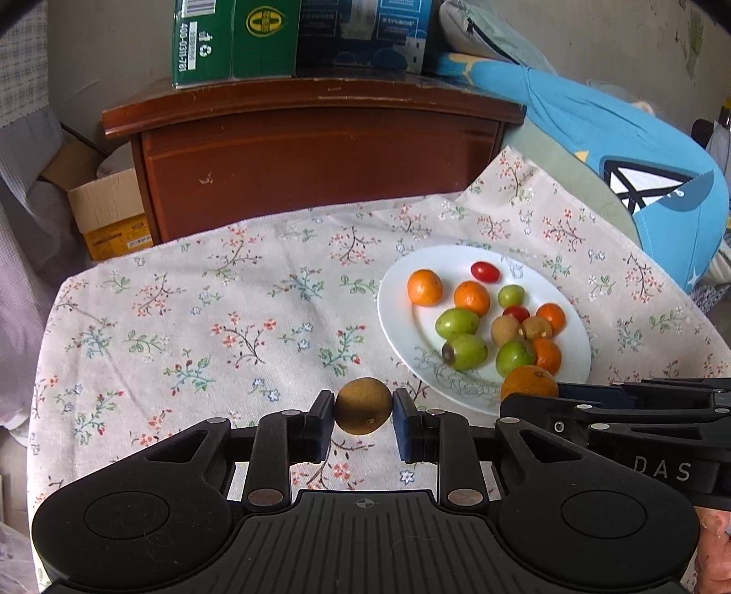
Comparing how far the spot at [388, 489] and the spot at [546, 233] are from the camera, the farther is the spot at [546, 233].
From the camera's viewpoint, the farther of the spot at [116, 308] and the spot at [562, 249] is the spot at [562, 249].
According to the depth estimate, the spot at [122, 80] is 16.5 inches from the camera.
